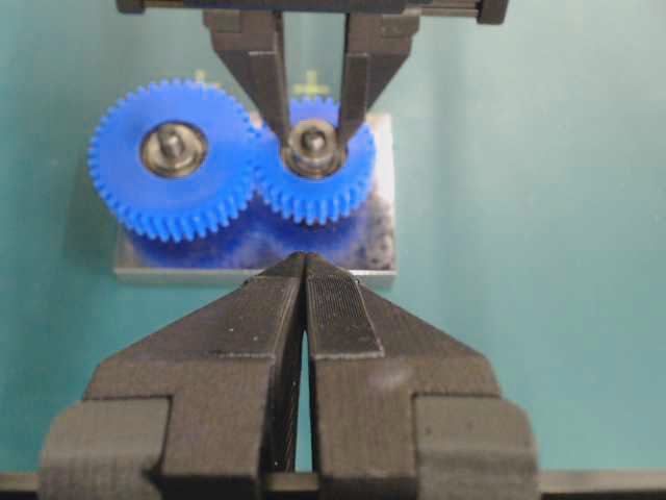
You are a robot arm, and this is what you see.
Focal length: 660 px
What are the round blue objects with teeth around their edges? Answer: Plastic gears
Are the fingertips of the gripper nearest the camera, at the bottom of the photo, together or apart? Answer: The fingertips are together, or very nearly so.
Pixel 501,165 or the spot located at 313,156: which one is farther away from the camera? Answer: pixel 501,165
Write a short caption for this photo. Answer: Robot grippers working at a blue gear assembly
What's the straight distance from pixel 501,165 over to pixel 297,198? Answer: 5 in
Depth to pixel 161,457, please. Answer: 3 in
